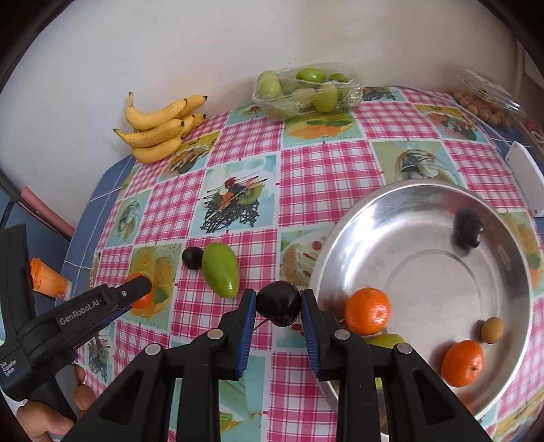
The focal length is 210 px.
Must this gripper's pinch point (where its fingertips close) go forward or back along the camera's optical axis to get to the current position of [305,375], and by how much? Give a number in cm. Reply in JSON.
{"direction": "forward", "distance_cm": 1.9}

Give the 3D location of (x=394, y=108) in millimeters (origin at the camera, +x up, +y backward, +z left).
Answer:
(226, -264, -205)

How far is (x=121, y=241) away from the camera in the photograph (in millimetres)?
306

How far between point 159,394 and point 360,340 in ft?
0.26

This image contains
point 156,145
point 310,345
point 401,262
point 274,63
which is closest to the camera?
point 310,345

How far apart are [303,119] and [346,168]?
13.6 cm

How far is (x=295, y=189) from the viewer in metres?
0.24

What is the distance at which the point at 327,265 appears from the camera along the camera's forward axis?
0.516 ft

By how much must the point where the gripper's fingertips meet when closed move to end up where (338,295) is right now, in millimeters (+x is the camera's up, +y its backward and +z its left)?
(-9, -34, -50)

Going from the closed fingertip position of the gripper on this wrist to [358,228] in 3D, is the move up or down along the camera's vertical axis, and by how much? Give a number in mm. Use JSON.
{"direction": "up", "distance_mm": 46}

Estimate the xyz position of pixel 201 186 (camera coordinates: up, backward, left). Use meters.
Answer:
(0.080, -0.293, 0.111)

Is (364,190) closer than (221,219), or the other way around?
(364,190)

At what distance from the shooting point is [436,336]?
0.13 meters

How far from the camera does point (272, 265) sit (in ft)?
0.67

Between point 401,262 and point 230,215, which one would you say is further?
point 230,215

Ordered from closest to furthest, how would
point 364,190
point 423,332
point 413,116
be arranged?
point 423,332 < point 364,190 < point 413,116

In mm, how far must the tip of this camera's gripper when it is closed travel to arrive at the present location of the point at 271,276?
71

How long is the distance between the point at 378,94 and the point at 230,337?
0.44m

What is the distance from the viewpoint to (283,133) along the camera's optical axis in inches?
11.48

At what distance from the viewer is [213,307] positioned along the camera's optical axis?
7.95 inches

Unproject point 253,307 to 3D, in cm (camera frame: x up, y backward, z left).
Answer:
(-3.6, -10.9, 1.2)

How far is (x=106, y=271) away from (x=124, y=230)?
8.5 centimetres

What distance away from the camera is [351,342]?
0.07 m

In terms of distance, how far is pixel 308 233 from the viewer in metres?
0.21

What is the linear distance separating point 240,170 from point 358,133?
0.18 metres

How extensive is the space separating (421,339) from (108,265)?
1.523 feet

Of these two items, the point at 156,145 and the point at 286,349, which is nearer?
the point at 286,349
